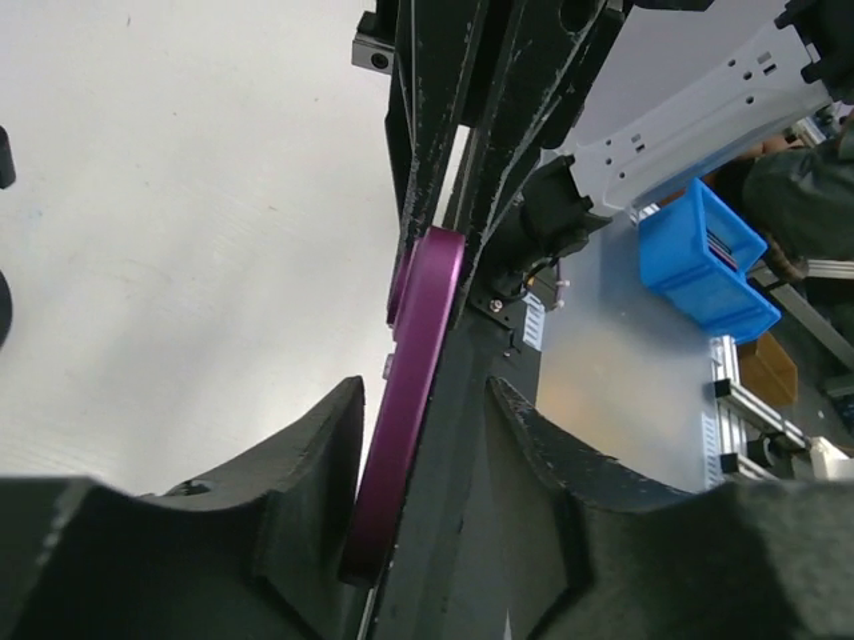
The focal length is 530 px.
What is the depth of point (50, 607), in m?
0.032
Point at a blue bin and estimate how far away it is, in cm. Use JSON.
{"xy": [698, 247], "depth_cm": 74.7}
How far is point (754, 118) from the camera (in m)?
0.407
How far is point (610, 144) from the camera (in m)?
0.485
